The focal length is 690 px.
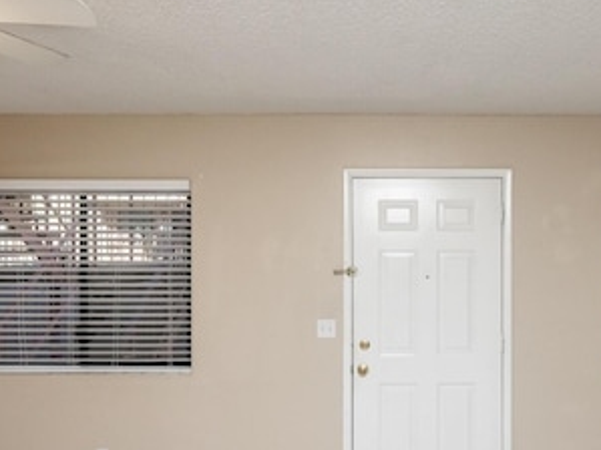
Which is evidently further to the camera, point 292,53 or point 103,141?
point 103,141

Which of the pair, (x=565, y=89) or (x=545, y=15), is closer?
(x=545, y=15)

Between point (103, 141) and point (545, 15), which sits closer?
point (545, 15)

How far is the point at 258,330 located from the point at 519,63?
2.13 meters

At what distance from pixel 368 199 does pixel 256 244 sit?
0.73 metres

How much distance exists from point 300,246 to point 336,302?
40 centimetres

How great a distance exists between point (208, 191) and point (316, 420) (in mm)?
1521

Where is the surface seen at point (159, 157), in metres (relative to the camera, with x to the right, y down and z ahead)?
(-0.82, -0.39, 4.34)

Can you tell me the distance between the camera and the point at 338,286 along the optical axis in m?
4.11

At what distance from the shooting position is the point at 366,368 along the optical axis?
406cm

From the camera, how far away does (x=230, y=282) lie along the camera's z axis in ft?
13.8

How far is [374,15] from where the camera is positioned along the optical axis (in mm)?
2628

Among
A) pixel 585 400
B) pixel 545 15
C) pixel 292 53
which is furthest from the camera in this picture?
pixel 585 400

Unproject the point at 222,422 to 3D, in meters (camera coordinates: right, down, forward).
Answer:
(-0.46, 1.19, 4.12)

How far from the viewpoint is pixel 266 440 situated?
161 inches

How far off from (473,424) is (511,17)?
7.97ft

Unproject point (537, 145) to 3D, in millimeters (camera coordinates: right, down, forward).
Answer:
(1429, -478, 4040)

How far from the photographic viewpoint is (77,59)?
3.35 meters

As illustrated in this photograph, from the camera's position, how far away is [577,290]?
154 inches

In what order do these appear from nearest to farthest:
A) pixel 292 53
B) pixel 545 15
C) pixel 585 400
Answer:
1. pixel 545 15
2. pixel 292 53
3. pixel 585 400

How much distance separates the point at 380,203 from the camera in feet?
13.6

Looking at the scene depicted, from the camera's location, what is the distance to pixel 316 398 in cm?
406

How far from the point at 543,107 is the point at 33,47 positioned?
265cm
